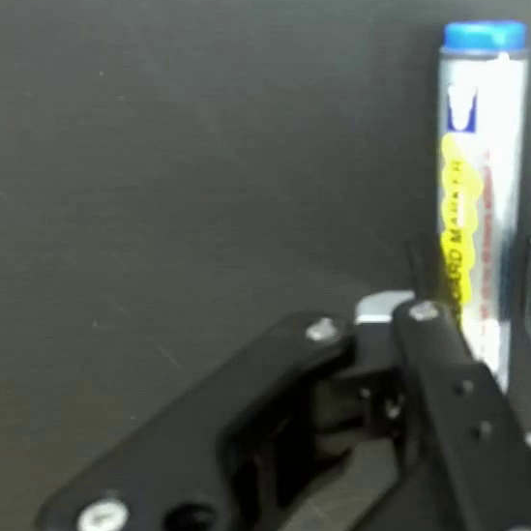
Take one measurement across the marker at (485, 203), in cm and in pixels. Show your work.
Real span ≈ 1.8 cm
Endpoints: (437, 202), (518, 204)
Span in the image = sqrt((518 - 437)^2 + (204 - 202)^2) = 81 px
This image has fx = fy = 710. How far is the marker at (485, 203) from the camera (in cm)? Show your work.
Distance = focal length * real span / span in the image = 710 * 1.8 / 81 = 15.8 cm
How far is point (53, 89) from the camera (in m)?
0.177
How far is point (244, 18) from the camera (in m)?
0.169
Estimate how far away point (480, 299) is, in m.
0.164
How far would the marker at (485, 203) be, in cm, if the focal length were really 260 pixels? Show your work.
Distance = focal length * real span / span in the image = 260 * 1.8 / 81 = 5.8 cm
